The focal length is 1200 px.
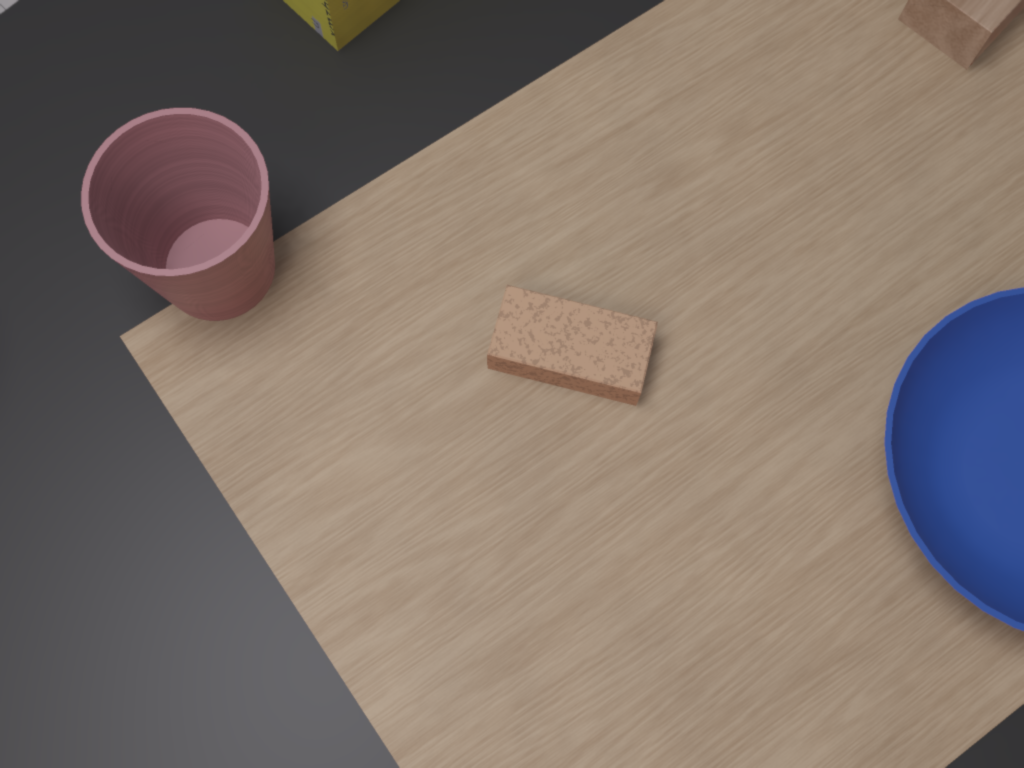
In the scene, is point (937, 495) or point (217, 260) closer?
point (217, 260)

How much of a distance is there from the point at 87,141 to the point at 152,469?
0.180 metres

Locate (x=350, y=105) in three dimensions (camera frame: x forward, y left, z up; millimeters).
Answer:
(629, 85, 146)

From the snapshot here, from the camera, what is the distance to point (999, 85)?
25.04 inches

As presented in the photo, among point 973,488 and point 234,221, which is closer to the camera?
point 973,488

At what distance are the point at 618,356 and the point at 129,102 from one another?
29.1 centimetres

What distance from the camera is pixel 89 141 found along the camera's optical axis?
24.43 inches

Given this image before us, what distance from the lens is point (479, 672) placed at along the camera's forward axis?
54.0 centimetres

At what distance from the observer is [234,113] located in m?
0.627

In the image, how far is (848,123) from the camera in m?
0.628

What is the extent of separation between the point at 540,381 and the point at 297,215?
0.152 m

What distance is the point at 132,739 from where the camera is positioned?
0.532 m

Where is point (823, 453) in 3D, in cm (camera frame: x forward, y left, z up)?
(57.4, -14.9, -3.3)

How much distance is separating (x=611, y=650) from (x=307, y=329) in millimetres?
212

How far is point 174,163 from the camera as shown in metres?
0.557

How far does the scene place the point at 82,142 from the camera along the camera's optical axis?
62.0 centimetres

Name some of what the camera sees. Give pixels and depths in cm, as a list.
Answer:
- cup (185,210): 58.8 cm

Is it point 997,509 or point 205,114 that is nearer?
point 205,114
